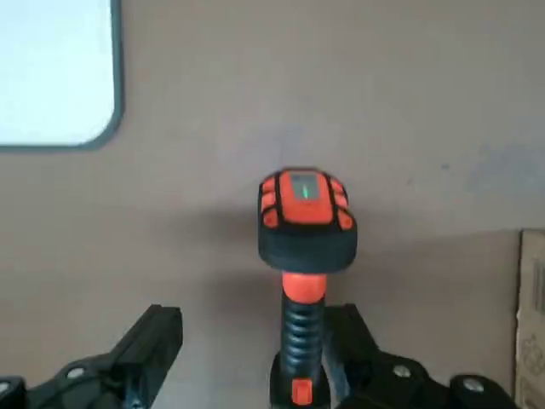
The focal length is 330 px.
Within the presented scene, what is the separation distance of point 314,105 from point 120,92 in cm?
17.1

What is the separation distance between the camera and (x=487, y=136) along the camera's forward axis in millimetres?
292

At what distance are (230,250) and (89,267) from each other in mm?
132

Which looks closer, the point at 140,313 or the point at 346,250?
the point at 346,250

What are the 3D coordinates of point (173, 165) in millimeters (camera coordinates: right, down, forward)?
(-91, -38, 295)

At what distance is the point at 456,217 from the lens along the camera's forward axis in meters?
0.298

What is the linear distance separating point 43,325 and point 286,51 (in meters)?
0.338

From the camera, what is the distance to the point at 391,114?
0.950 ft

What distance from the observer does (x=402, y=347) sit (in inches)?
12.21

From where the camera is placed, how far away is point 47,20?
0.281 metres

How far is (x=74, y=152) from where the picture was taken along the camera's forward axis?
0.294 m

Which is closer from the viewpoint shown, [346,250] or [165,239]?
[346,250]

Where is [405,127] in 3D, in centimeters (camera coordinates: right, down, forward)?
(11.6, -7.2, 29.1)

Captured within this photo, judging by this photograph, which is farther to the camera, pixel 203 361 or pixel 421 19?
pixel 203 361

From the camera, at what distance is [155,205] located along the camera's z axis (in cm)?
29.8

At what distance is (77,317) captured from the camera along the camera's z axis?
12.15 inches

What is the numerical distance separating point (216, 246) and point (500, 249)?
0.856ft

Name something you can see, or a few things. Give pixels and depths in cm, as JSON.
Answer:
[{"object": "handle", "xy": [303, 341], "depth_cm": 23.3}]
